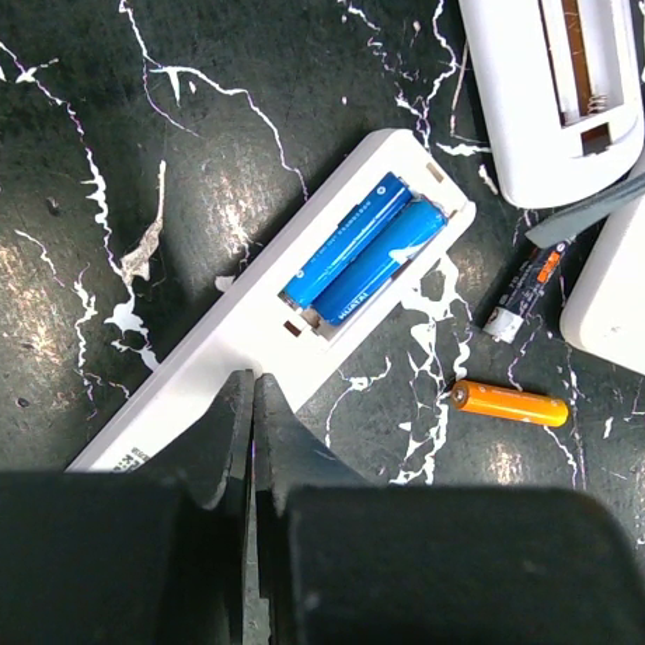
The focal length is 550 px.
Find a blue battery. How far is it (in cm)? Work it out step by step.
Location: (419, 220)
Endpoints: (323, 317), (434, 206)
Apparent size = sqrt((434 - 323)^2 + (317 - 206)^2) = 157 px
Physical size ≈ 4.2 cm
Depth = focal length * physical size / apparent size = 550 * 4.2 / 157 = 14.7 cm
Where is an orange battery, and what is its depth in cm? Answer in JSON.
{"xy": [476, 398], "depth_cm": 18.5}
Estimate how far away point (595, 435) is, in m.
0.212
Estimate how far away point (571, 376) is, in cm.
20.2
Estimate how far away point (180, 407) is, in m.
0.150
